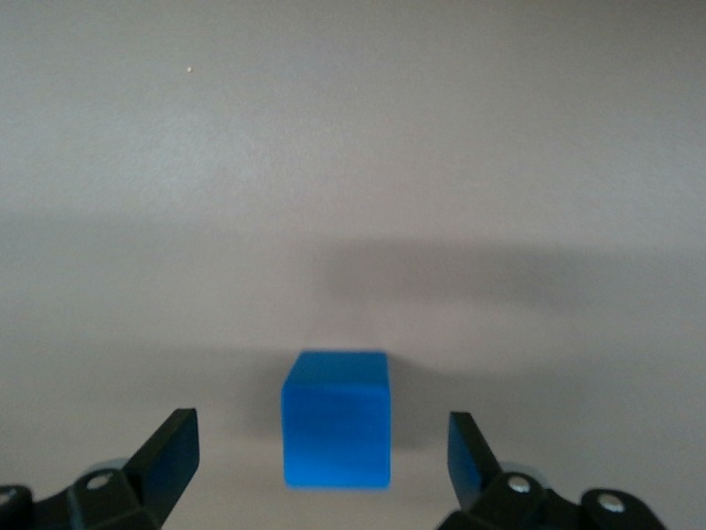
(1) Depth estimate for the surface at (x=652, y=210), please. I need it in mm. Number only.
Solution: 218
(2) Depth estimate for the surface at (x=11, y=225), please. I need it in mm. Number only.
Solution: 234
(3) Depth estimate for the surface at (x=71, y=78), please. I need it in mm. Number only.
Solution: 222
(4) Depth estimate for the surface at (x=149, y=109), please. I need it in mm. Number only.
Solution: 222
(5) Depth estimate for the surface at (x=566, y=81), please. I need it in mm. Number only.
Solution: 211
